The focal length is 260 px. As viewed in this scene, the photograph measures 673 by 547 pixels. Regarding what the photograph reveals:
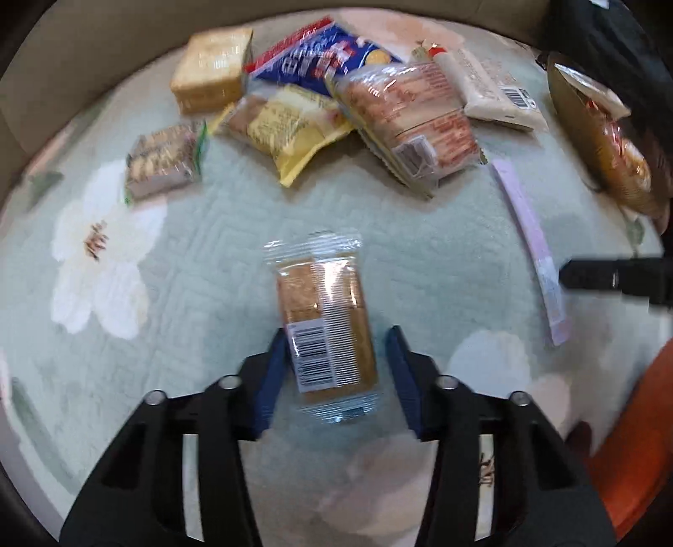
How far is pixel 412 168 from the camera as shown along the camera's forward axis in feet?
0.412

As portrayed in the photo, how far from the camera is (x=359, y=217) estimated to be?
13.9cm

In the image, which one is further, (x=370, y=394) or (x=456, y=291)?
(x=456, y=291)

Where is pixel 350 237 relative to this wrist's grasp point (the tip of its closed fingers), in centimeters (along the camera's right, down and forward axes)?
(0.8, -5.3, 0.6)

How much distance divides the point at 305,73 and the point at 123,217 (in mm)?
154

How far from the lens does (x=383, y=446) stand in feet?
0.372

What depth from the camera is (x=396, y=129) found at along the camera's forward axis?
0.111m

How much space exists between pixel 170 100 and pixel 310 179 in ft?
0.521

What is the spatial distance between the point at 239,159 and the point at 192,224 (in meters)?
0.049

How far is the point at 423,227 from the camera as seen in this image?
0.464ft

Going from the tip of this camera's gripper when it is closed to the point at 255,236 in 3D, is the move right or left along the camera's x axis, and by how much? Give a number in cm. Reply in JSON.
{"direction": "left", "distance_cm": 4.3}

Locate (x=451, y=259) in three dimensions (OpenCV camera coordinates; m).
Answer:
(0.066, -0.007, 0.139)

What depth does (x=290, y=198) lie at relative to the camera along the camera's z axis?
139mm

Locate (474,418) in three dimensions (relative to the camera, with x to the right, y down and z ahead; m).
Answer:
(0.039, 0.041, 0.057)

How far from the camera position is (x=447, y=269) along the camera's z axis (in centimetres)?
13.7

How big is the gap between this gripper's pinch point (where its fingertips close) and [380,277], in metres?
0.039

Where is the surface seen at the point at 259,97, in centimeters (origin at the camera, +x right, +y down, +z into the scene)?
(-4.9, -11.1, 13.4)

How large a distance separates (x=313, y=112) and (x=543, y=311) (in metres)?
0.195

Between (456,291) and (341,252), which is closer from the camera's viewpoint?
(341,252)

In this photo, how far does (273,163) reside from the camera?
144 mm

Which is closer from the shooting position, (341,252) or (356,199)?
(341,252)

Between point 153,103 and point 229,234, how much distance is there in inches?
6.58

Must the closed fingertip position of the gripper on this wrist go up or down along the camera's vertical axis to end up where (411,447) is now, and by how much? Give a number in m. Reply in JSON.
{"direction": "down", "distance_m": 0.061}

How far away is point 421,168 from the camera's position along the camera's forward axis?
12.4 cm
